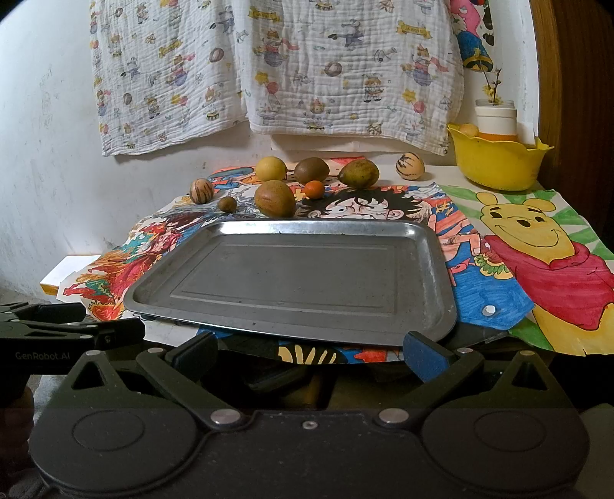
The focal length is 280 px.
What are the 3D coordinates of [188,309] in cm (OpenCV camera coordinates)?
(-11.4, 4.2, 25.2)

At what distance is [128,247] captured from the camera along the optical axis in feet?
1.286

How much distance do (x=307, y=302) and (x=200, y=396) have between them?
18.8 centimetres

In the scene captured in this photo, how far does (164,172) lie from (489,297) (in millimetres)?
809

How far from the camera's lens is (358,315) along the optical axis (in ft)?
0.744

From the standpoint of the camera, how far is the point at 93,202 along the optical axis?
815mm

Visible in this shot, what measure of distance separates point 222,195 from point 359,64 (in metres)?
0.385

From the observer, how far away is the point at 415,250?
0.294 m

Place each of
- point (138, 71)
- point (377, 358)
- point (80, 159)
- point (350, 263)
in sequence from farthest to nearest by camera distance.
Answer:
point (80, 159), point (138, 71), point (350, 263), point (377, 358)

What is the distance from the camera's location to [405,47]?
0.420m

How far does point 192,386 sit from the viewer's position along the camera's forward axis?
6.6 centimetres

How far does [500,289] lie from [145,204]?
0.914 meters

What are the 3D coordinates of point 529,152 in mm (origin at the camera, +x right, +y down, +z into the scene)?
(354, -181, 335)

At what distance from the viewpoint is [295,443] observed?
0.156 ft

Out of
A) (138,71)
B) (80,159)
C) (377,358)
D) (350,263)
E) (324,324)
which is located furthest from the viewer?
(80,159)

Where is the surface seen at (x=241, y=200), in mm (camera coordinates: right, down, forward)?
(-120, -112, 481)

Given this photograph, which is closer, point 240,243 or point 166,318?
point 166,318

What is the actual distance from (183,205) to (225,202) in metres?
0.128

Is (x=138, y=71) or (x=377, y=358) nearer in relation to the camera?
(x=377, y=358)

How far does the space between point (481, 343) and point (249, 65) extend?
58.8 centimetres

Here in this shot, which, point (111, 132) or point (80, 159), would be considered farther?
point (80, 159)

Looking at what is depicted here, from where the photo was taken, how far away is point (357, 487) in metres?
0.036

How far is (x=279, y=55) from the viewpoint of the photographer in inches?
18.39
